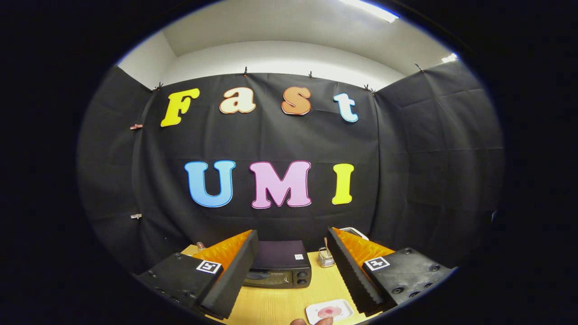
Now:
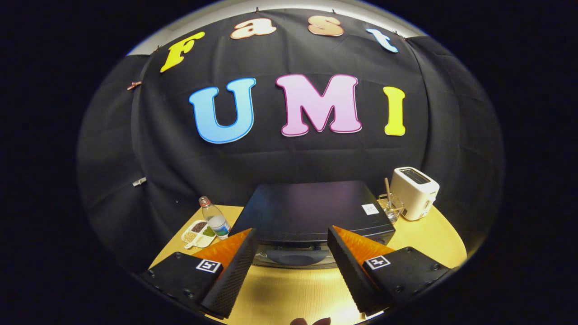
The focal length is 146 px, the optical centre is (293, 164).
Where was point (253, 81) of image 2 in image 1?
[233, 164]
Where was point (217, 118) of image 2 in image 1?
[206, 188]
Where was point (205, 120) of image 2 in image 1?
[197, 187]
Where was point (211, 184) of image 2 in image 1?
[198, 233]
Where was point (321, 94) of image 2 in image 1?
[281, 178]
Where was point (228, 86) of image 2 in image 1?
[215, 165]
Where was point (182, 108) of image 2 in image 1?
[178, 170]
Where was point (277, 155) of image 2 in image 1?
[248, 220]
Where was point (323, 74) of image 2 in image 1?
[284, 161]
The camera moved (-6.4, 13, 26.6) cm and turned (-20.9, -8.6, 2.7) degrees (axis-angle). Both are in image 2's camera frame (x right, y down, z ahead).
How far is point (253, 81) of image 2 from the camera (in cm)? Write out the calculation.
Match in image 1: (233, 164)
Lens distortion: too large to triangulate
Depth by eye ≈ 50.6 cm
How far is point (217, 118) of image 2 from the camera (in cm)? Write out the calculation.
Match in image 1: (206, 188)
Lens distortion: too large to triangulate
Depth by eye ≈ 55.6 cm
